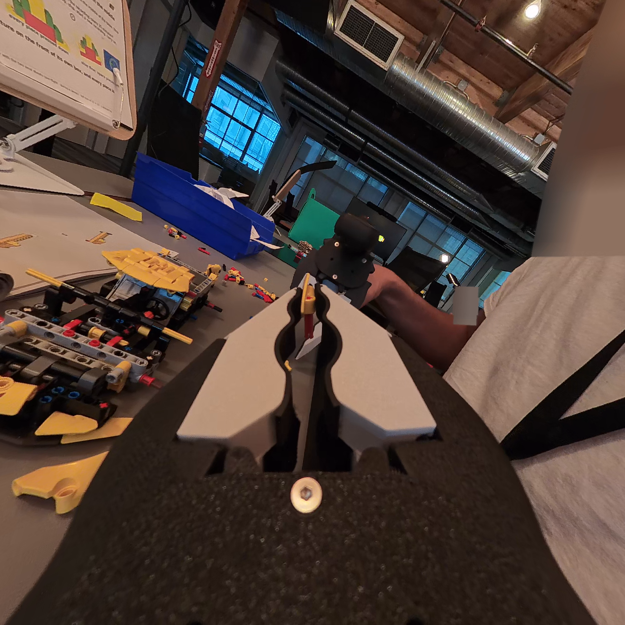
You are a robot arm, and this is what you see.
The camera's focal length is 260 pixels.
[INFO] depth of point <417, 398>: 0.073 meters
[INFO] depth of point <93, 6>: 0.381 meters
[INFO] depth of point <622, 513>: 0.157 meters
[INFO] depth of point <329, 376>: 0.080 meters
